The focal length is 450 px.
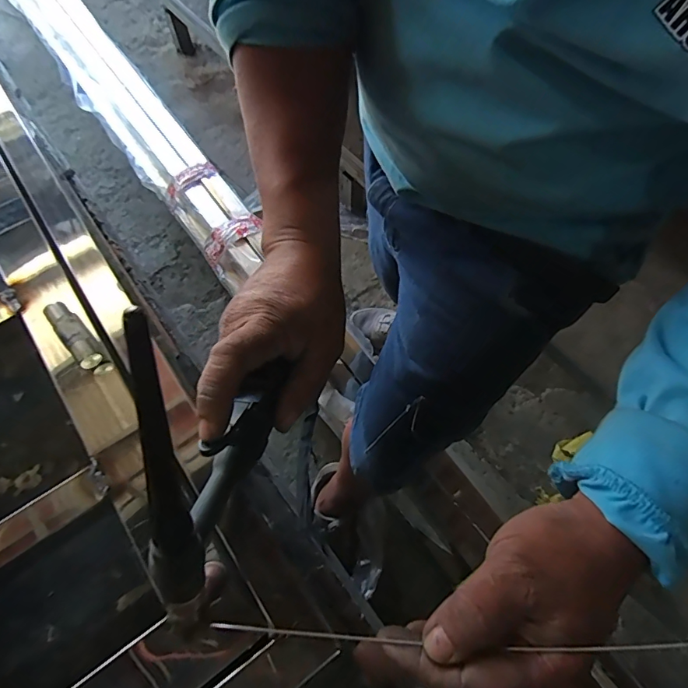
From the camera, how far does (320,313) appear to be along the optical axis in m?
0.28

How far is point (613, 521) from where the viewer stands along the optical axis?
22.9cm

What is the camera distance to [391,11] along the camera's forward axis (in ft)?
0.92

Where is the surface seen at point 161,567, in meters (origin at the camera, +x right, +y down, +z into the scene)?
(-0.081, 0.100, 0.201)

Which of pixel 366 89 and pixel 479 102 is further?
pixel 366 89

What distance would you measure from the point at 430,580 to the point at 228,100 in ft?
5.08

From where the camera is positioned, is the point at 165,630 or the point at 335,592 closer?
the point at 165,630

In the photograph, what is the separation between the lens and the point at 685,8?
0.550 ft

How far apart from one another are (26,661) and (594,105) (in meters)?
0.45

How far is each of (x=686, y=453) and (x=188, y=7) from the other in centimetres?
186.4

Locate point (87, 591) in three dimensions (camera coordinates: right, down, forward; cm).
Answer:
(-16.5, 15.9, 29.0)

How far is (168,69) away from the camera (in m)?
1.56

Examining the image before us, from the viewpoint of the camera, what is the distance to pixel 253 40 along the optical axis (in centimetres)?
29.3

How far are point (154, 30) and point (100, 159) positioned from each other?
24.06 inches

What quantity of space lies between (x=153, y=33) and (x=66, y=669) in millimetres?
1971

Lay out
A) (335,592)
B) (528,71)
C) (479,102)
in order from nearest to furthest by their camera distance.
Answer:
(528,71), (479,102), (335,592)

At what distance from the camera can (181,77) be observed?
154.9 cm

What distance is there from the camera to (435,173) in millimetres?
341

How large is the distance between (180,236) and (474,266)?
42.39 inches

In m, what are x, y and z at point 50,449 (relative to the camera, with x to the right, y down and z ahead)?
(-0.213, 0.076, 0.326)

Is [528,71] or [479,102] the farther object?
[479,102]

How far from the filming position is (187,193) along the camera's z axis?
1.12m

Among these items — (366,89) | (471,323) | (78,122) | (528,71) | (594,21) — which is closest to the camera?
(594,21)
